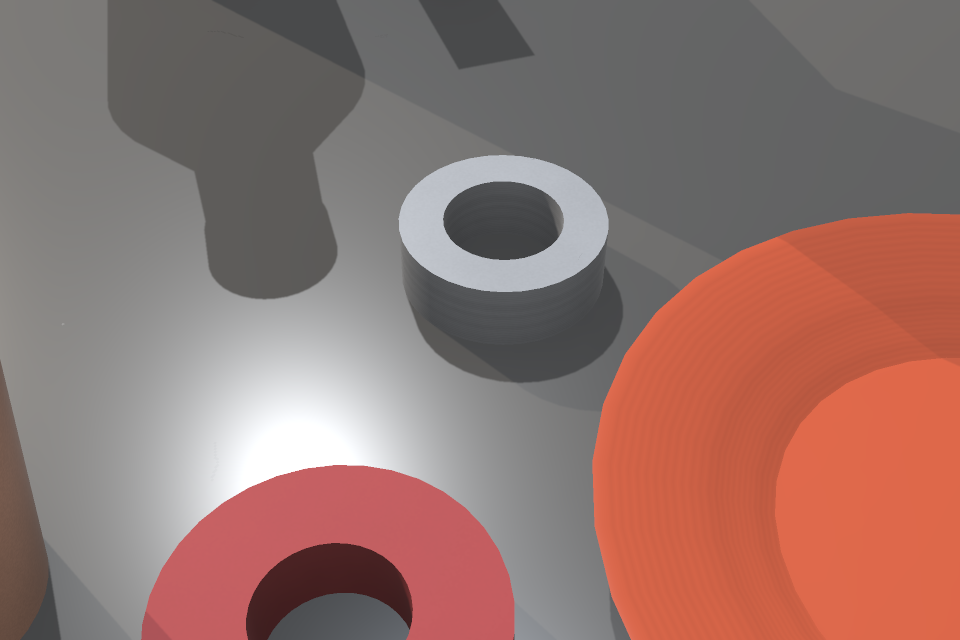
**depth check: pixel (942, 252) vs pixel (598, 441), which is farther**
Pixel (942, 252)

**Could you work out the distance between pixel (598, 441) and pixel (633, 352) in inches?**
1.1 in

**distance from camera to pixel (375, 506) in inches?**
9.3 in

